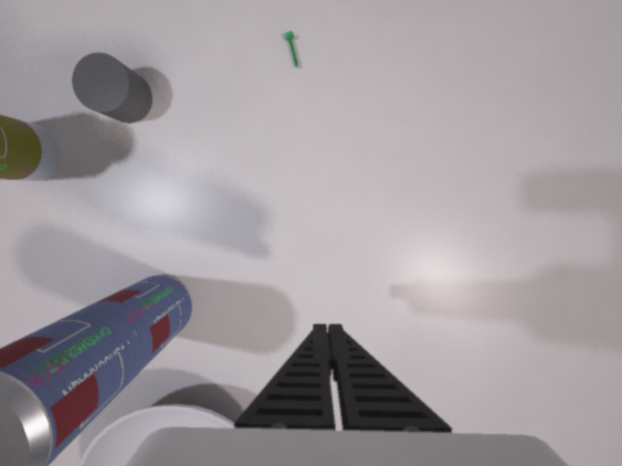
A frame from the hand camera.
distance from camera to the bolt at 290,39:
0.20 metres
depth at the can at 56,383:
0.11 metres
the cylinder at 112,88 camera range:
0.18 metres
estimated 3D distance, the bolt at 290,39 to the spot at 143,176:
0.16 metres
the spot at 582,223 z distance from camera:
0.23 metres
